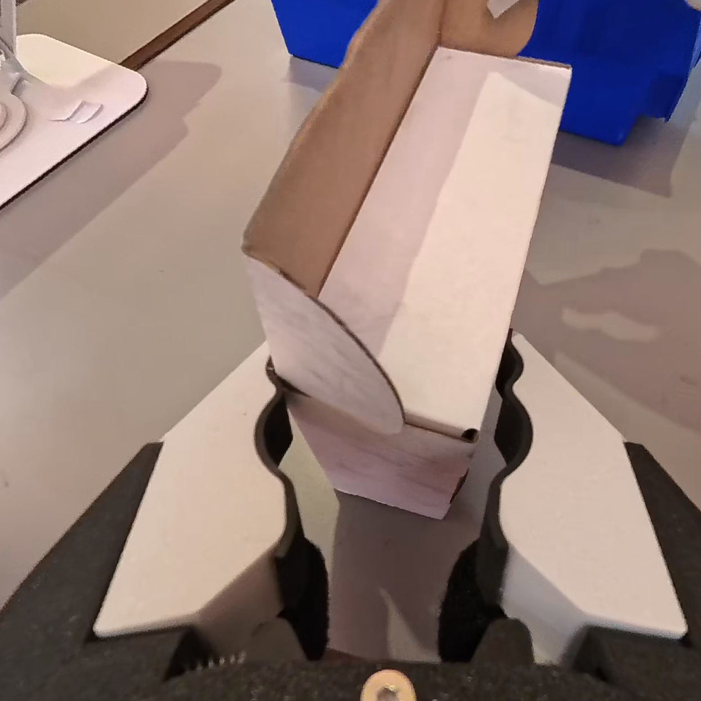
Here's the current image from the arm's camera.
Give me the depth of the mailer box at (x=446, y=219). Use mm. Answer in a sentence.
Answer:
Measured from the camera, the mailer box at (x=446, y=219) is 133 millimetres away.
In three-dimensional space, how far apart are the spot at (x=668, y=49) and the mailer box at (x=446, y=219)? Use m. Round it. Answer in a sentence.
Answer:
Going straight from the spot at (x=668, y=49) to the mailer box at (x=446, y=219) covers 0.21 metres.
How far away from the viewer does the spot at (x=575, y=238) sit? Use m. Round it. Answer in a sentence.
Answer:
The spot at (x=575, y=238) lies at roughly 0.26 metres from the camera.
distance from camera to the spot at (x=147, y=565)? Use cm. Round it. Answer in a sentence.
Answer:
Relative to the camera, the spot at (x=147, y=565) sits at a depth of 7 centimetres.
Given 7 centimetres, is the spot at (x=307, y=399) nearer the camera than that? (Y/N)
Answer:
N
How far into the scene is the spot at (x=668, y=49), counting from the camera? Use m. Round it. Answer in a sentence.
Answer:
The camera is separated from the spot at (x=668, y=49) by 0.23 metres.
